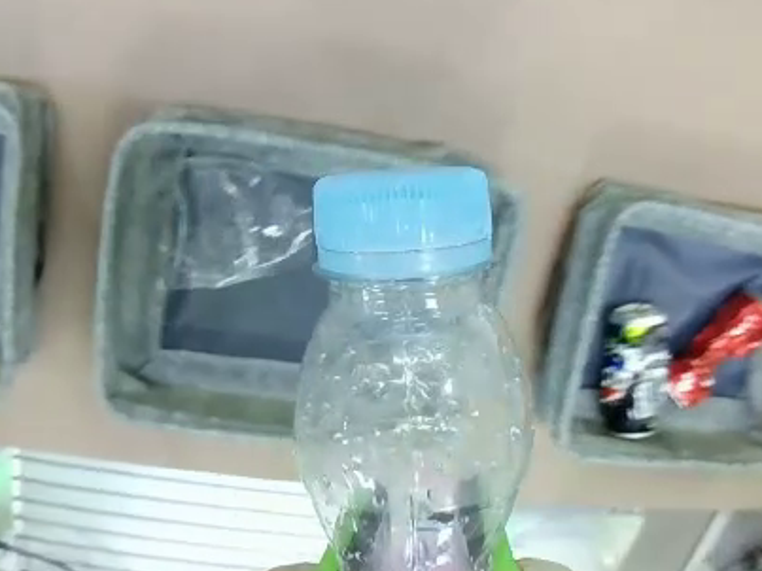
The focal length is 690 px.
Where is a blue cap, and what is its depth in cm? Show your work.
Location: (392, 224)
Opposite edges: (314, 227), (490, 220)
Apparent span = sqrt((490 - 314)**2 + (227 - 220)**2) = 176 px
Physical span ~ 2.8 cm
Distance = focal length * physical span / apparent span = 690 * 2.8 / 176 = 11.0 cm
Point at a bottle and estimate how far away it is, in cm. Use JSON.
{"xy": [413, 399], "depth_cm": 10.4}
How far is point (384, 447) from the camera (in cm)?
10.4
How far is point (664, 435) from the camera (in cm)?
62.2
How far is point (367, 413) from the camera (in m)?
0.105
